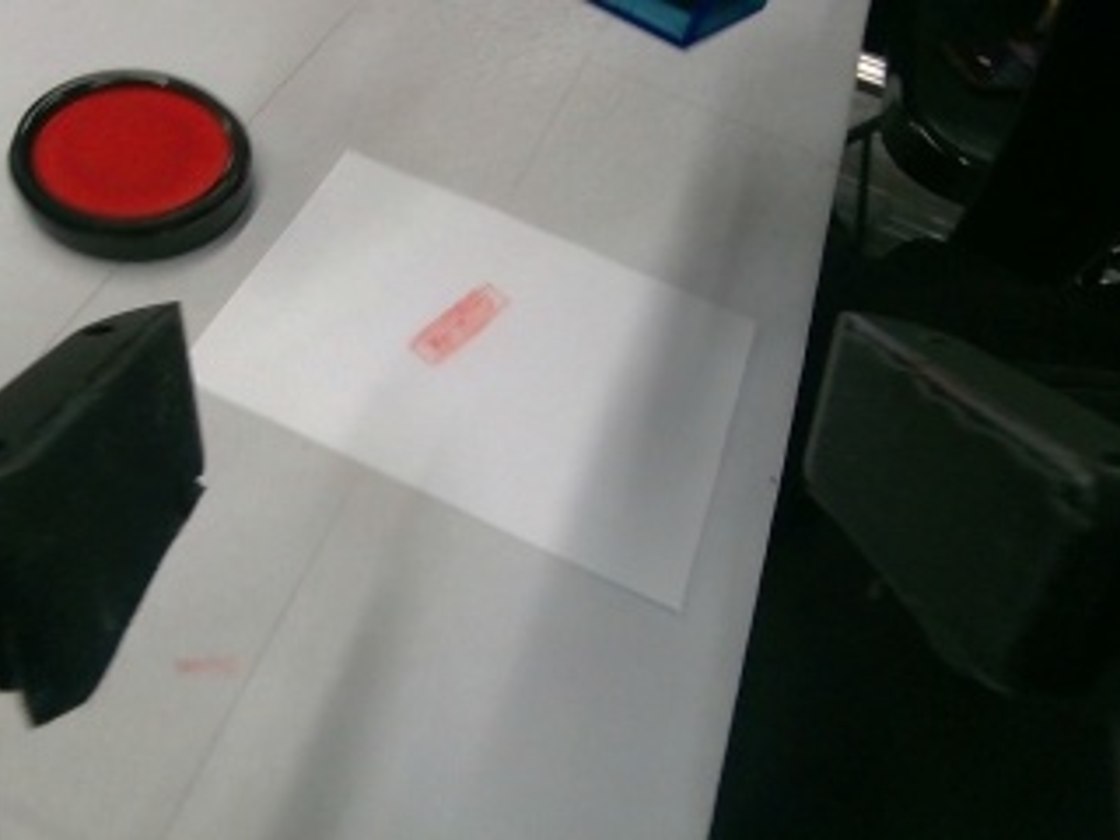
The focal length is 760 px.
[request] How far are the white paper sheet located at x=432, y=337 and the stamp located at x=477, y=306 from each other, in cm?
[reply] 1.9cm
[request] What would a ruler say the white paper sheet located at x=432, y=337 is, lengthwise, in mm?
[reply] 147mm
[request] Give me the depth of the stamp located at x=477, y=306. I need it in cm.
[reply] 23.3cm
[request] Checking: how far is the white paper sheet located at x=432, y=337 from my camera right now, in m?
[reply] 0.225m
